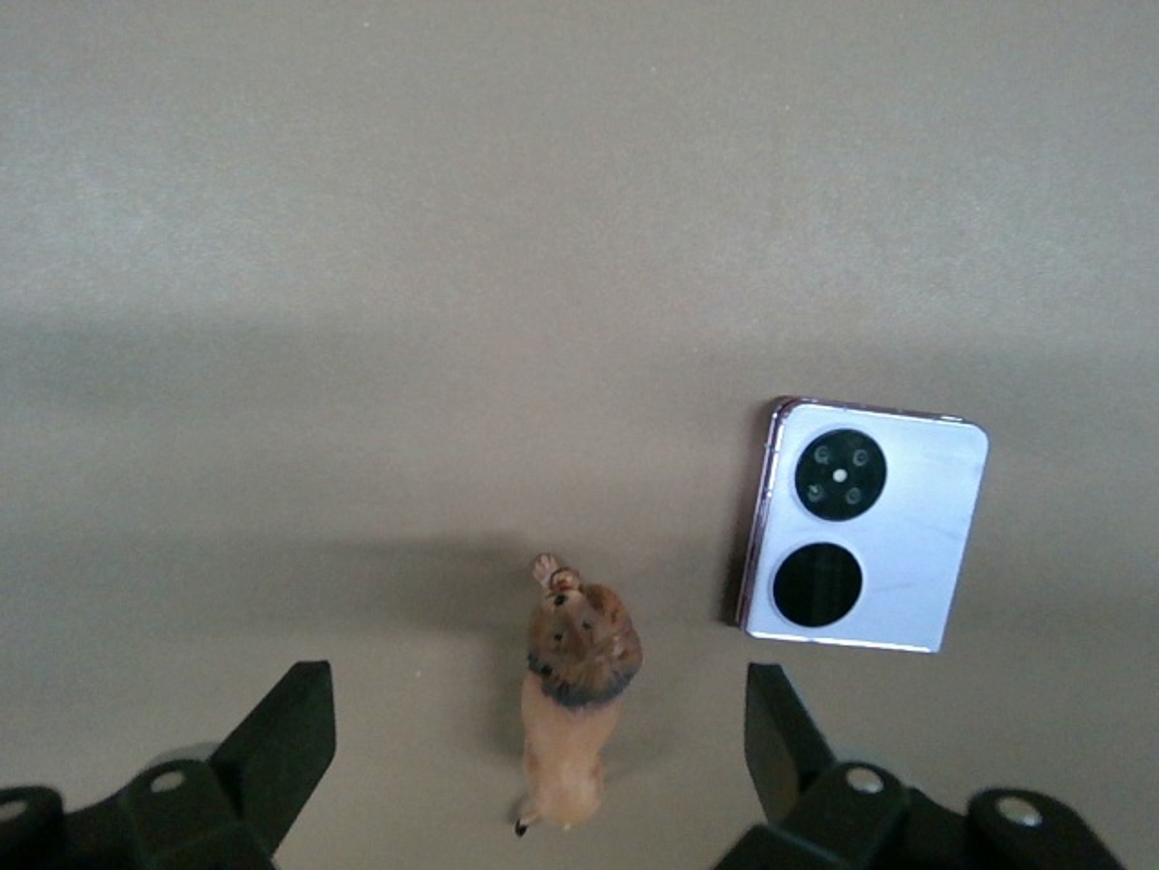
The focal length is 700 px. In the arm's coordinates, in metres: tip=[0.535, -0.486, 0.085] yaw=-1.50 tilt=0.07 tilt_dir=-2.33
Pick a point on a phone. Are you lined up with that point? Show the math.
Phone: pixel (866, 528)
Spot straight below the gripper: (542, 664)
Gap right in the image ≈ 0.111 m
Gap up in the image ≈ 0.020 m
Image right, in the arm's axes = (cos(yaw), sin(yaw)) = (cos(-1.50), sin(-1.50)) = (0.071, -0.997)
Image up, in the arm's axes = (-sin(yaw), cos(yaw)) = (0.997, 0.071)
Move = gap right × image right + gap up × image up = 0.111 × (0.071, -0.997) + 0.020 × (0.997, 0.071) = (0.028, -0.109) m
Target = tip + move = (0.535, -0.486) + (0.028, -0.109) = (0.563, -0.595) m
Length of the move = √(0.028² + (-0.109)²) = 0.113 m
Lined up (within 0.02 m)? 0.113 ≥ 0.02, so no
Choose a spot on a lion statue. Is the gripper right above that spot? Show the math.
Lion statue: pixel (576, 698)
Spot straight below the gripper: (542, 664)
Gap right in the image ≈ 0.009 m
Gap up in the image ≈ -0.007 m
Image right, in the arm's axes = (cos(yaw), sin(yaw)) = (cos(-1.50), sin(-1.50)) = (0.071, -0.997)
Image up, in the arm's axes = (-sin(yaw), cos(yaw)) = (0.997, 0.071)
Move = gap right × image right + gap up × image up = 0.009 × (0.071, -0.997) + (-0.007) × (0.997, 0.071) = (-0.006, -0.009) m
Target = tip + move = (0.535, -0.486) + (-0.006, -0.009) = (0.529, -0.495) m
Length of the move = √((-0.006)² + (-0.009)²) = 0.011 m
Lined up (within 0.02 m)? 0.011 < 0.02, so yes
